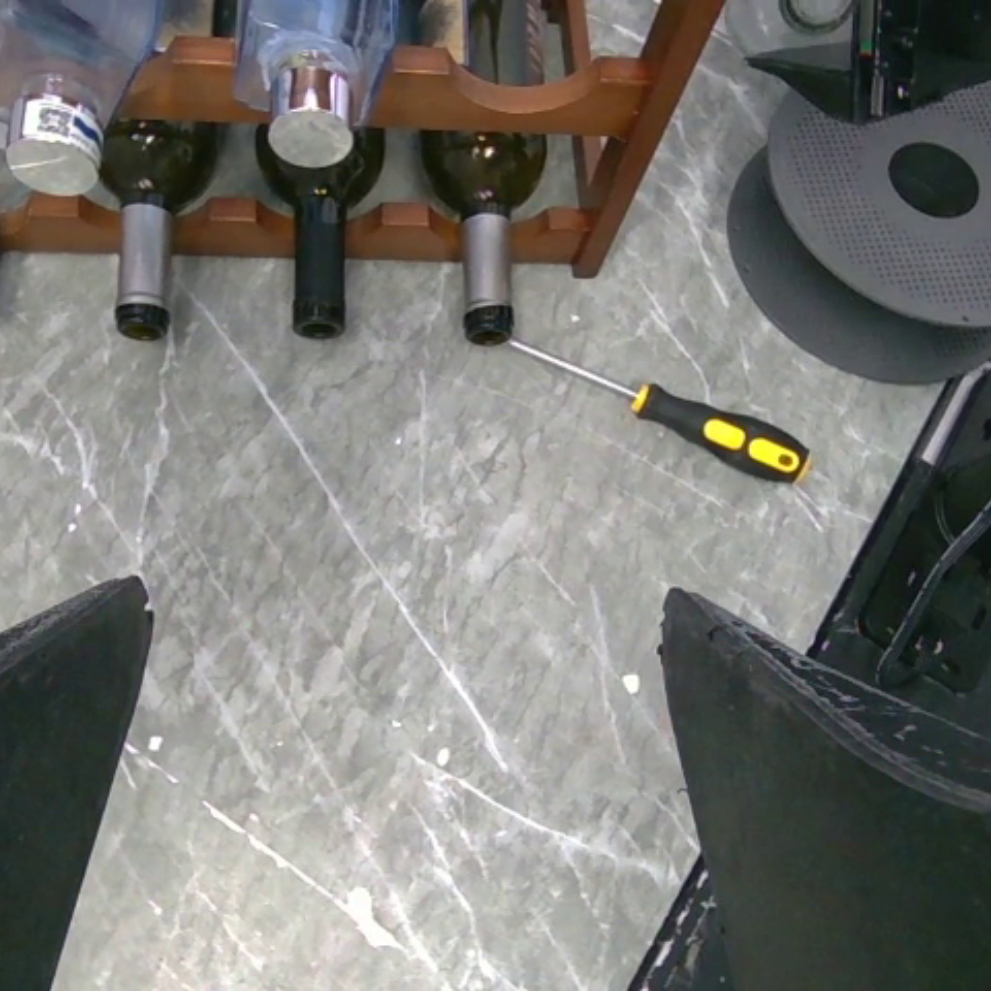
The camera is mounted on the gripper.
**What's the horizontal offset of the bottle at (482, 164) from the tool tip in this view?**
2.6 cm to the right

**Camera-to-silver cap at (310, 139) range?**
approximately 36.1 cm

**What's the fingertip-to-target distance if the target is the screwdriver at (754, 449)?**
approximately 39.0 cm

